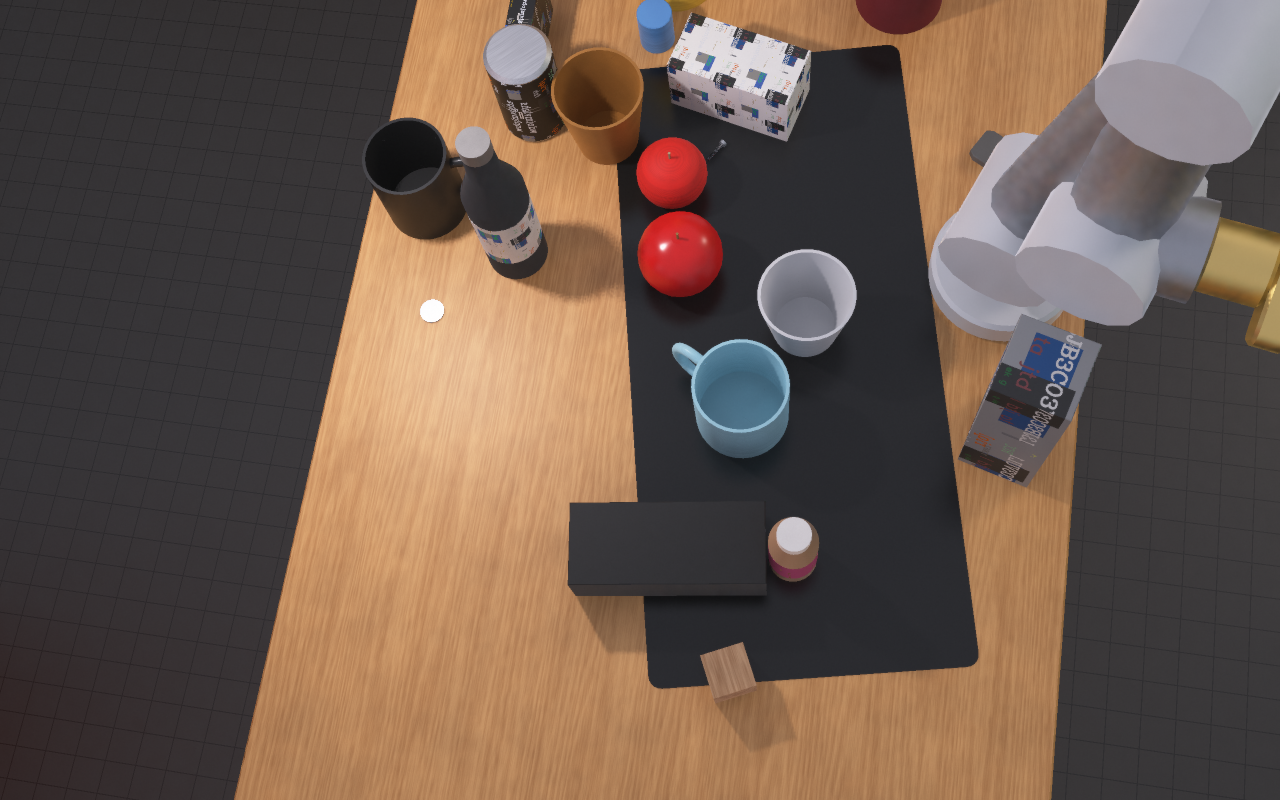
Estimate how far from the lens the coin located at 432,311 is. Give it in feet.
4.7 feet
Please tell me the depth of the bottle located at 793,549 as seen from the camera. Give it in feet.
4.0 feet
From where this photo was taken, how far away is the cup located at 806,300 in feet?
4.6 feet
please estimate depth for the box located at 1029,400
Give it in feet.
3.7 feet
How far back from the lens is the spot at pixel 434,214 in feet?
4.6 feet
